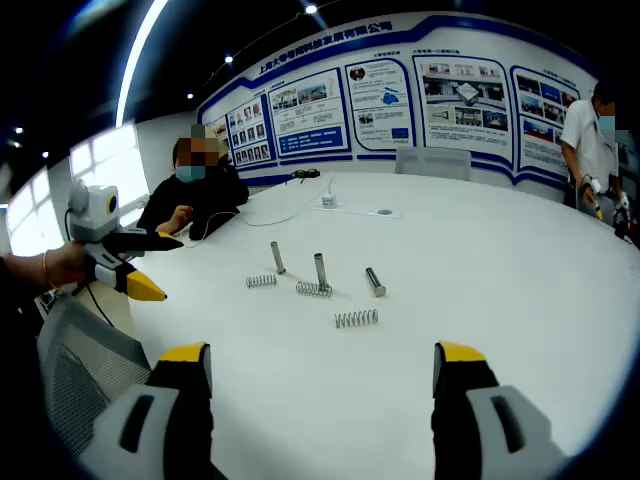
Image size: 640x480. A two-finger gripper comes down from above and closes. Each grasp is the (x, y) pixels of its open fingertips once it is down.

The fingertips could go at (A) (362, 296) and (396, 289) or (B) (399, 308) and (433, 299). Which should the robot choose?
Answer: A

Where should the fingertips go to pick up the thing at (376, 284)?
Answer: [[364, 284], [384, 281]]

